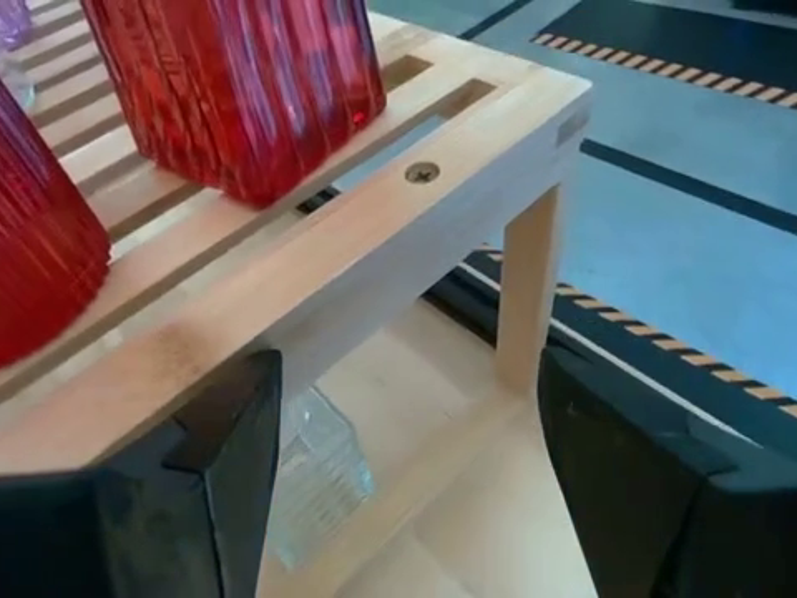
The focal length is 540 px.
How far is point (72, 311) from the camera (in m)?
0.115
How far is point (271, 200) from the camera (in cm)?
12.9
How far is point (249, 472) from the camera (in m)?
0.088
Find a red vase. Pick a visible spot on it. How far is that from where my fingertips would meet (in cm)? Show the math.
Where the fingertips would meet: at (410, 391), depth ≈ 10.9 cm
Red vase: at (244, 75), depth ≈ 11.5 cm
Forward = object depth - fingertip depth = 11.5 - 10.9 = 0.6 cm
Right of the fingertips ≈ -3.5 cm
Down from the fingertips ≈ -6.6 cm
Straight-line distance = √(forward² + right² + down²) = √(0.6² + (-3.5)² + (-6.6)²) = 7.5 cm
